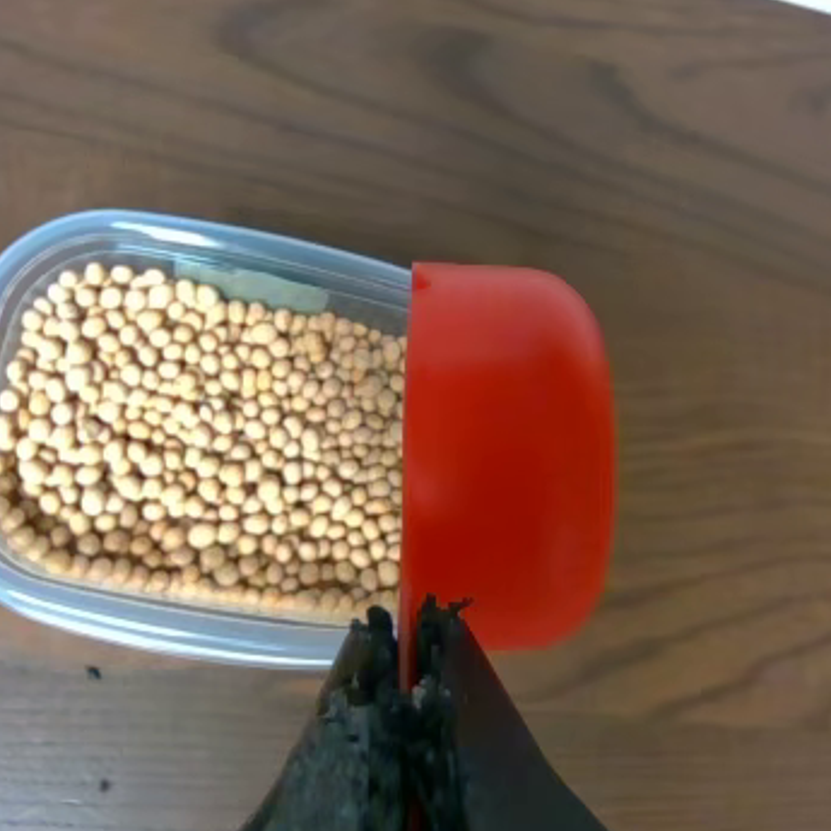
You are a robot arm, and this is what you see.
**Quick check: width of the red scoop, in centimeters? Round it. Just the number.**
3

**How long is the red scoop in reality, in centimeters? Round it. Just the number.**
6

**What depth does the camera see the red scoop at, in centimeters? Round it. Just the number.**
10

